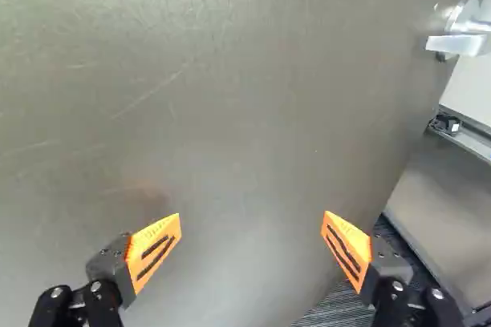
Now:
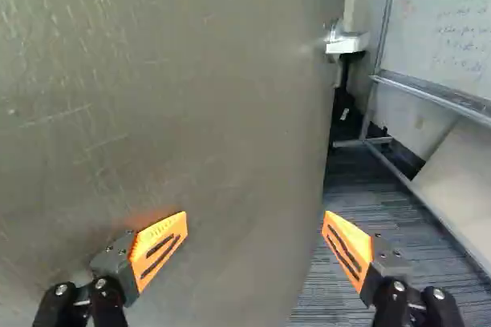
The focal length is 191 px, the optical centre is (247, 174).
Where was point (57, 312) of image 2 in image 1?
on the gripper
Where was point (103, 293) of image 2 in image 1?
on the gripper
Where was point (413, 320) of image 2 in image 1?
on the gripper
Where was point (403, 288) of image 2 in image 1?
on the gripper
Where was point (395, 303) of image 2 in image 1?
on the gripper
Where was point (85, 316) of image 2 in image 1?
on the gripper
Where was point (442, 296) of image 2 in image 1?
on the gripper
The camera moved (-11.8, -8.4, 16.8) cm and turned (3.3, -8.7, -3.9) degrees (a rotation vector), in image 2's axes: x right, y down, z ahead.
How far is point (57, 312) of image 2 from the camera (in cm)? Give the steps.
In image 1: it moves with the camera, so can't triangulate
Estimated depth ≈ 9.0 cm
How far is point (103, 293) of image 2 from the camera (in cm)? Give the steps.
In image 1: it moves with the camera, so can't triangulate
Estimated depth ≈ 9.8 cm
